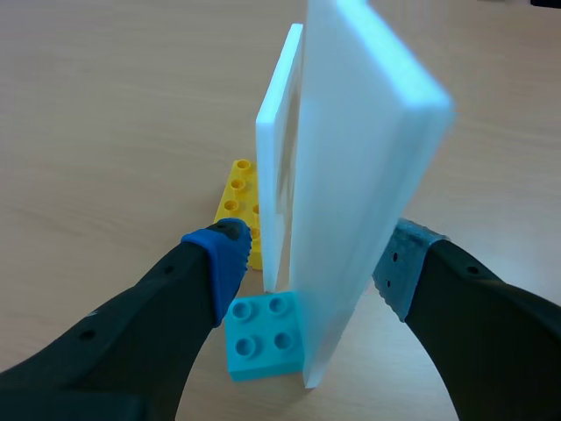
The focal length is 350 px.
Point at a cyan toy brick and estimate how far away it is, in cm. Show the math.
Pixel: (264, 337)
Endpoints: (258, 296), (268, 376)
Apparent size = √((268 − 258)² + (376 − 296)²) = 81 px
Real size ≈ 3.5 cm
Depth = focal length × real size / apparent size = 350 × 3.5 / 81 = 15.1 cm
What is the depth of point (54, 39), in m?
0.33
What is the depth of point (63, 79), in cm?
29.4
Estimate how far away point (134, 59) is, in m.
0.32
